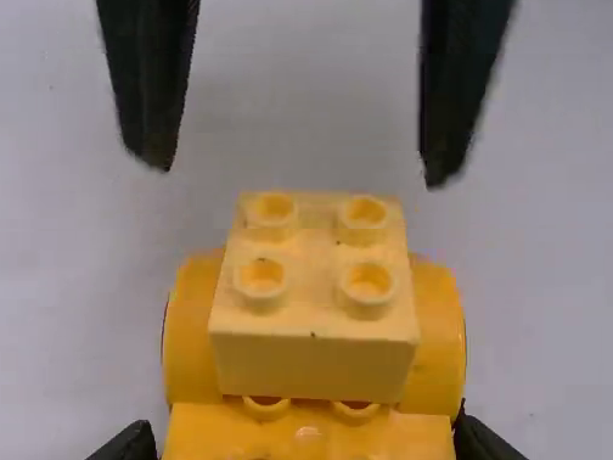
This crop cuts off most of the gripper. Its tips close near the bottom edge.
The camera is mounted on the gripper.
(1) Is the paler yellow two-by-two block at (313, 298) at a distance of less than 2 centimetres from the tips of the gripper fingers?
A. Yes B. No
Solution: B.
